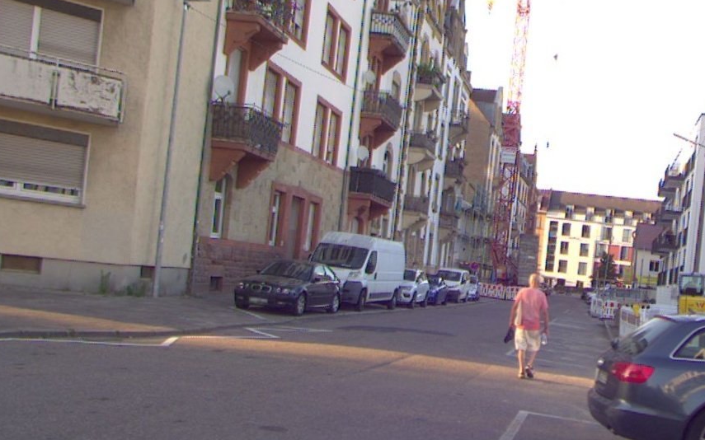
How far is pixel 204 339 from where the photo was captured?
14.4 meters

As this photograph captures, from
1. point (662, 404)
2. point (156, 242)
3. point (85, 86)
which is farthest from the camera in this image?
point (156, 242)

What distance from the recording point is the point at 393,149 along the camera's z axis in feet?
144

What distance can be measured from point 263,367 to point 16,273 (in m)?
11.0

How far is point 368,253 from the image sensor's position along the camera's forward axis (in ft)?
88.6

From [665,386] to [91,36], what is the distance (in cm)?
1738

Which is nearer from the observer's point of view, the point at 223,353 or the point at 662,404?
the point at 662,404

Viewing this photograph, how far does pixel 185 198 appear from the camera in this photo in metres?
23.4

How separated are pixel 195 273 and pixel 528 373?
13.2 metres

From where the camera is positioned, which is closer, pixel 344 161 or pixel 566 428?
pixel 566 428

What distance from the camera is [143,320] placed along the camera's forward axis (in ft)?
53.4

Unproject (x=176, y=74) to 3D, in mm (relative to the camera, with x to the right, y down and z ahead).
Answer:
(-4248, -3483, 22277)

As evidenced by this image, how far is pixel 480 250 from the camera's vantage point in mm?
68714

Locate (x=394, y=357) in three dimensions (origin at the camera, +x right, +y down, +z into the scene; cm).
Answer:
(73, 223, 1379)

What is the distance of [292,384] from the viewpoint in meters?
9.87

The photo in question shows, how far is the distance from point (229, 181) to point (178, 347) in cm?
1368

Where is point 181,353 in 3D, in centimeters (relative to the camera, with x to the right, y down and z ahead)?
(-231, 183, 1200)

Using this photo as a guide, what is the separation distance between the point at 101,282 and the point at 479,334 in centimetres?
917

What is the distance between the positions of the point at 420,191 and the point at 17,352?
4022cm

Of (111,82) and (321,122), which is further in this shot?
(321,122)

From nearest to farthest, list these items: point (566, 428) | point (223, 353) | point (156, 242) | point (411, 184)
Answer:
point (566, 428) → point (223, 353) → point (156, 242) → point (411, 184)

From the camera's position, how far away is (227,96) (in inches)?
950

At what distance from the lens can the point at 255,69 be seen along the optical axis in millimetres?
26762
